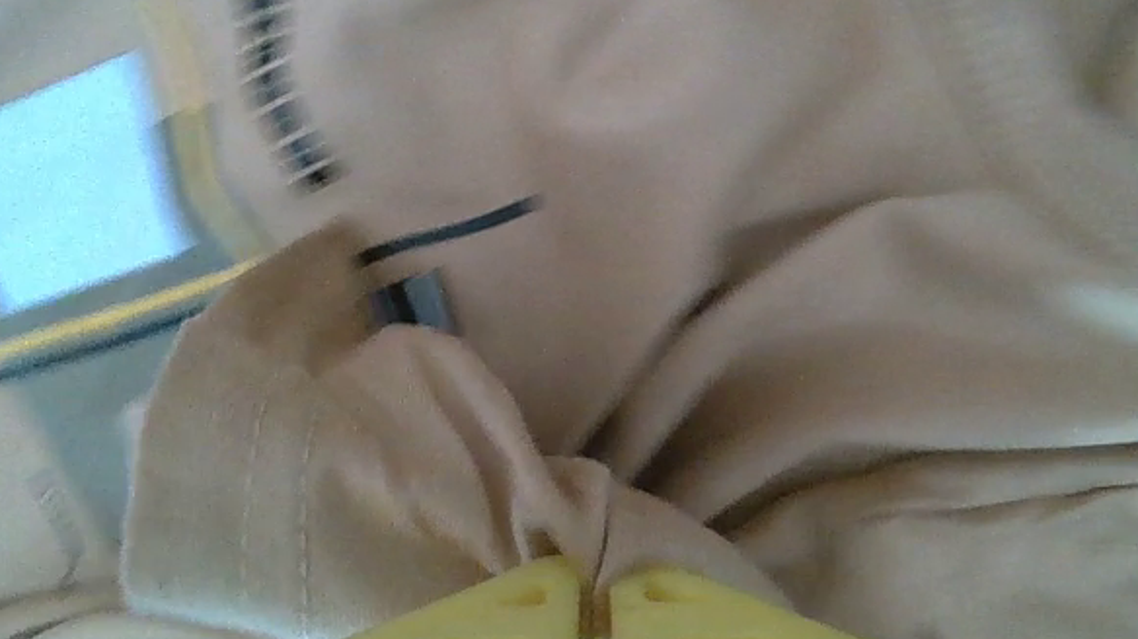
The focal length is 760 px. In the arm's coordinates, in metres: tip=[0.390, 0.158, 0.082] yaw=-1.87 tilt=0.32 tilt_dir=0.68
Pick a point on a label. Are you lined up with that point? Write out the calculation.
Label: pixel (71, 186)
Going straight down, the gripper lands at: (629, 516)
Error right in the image ≈ -0.139 m
Error up in the image ≈ 0.039 m
Image right, in the arm's axes = (cos(yaw), sin(yaw)) = (cos(-1.87), sin(-1.87)) = (-0.295, -0.956)
Image up, in the arm's axes = (-sin(yaw), cos(yaw)) = (0.956, -0.295)
Move = error right * image right + error up * image up = -0.139 * (-0.295, -0.956) + 0.039 * (0.956, -0.295) = (0.078, 0.121) m
Target = tip + move = (0.390, 0.158) + (0.078, 0.121) = (0.468, 0.279) m
Length of the move = sqrt(0.078^2 + 0.121^2) = 0.144 m
Lined up (within 0.02 m)? 0.144 >= 0.02, so no
